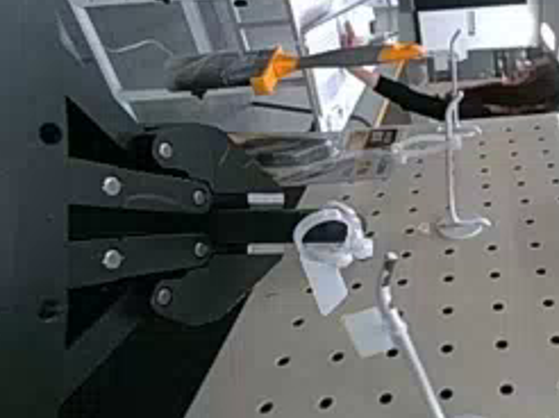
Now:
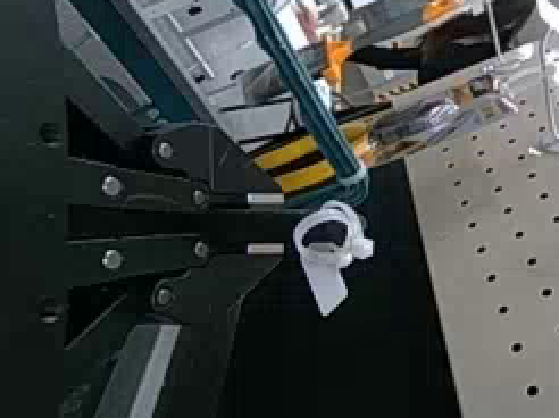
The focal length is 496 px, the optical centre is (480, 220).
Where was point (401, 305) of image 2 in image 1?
[175, 359]
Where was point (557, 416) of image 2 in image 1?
out of view
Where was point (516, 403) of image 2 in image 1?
out of view
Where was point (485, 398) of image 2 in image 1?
out of view
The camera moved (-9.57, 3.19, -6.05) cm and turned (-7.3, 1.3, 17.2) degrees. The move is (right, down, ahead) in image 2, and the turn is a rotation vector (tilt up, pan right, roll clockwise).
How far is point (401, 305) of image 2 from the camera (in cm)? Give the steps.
Match in image 1: (175, 359)
Lens distortion: small
Corrected for the turn = (175, 359) rotated by (7.3, -1.3, -17.2) degrees = (216, 378)
Shift in x = 216 - 401 = -185 px
Pixels from centre = 216 - 480 = -264 px
Depth = (focal length * move right - pixels from centre * move ahead) / shift = (496 * (-9.57) - (-264) * (-6.05)) / (-185) = (-4746.72 - 1597.2) / (-185) = -6343.92 / (-185) = 34.3 cm
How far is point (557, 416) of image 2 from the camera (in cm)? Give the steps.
Match in image 1: out of view, so can't triangulate
Depth by eye: about 24.8 cm
